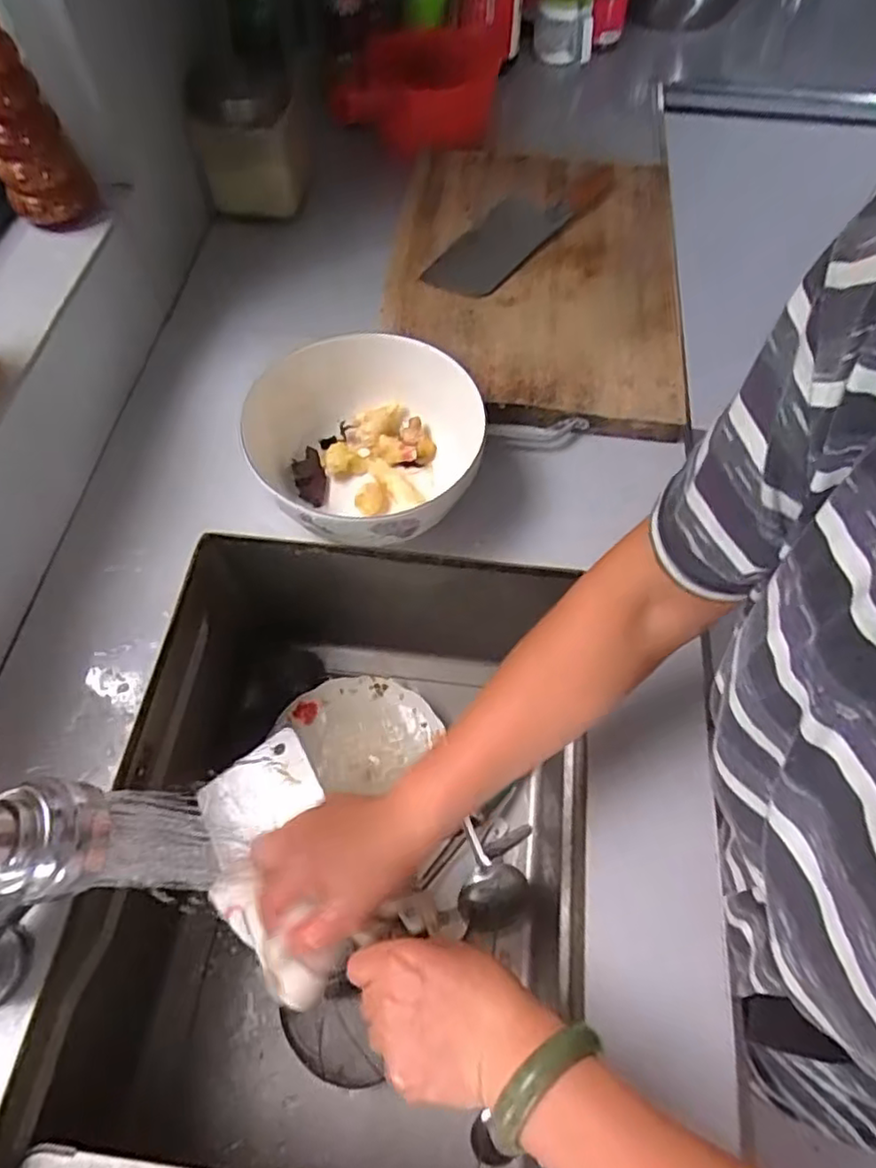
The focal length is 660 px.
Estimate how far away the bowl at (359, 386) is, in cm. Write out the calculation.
Opposite edges: (240, 435), (486, 435)
Real span ≈ 22.1 cm
Span in the image = 486 − 240 = 246 px
Depth = focal length × real span ÷ span in the image = 660 × 22.1 ÷ 246 = 59.3 cm
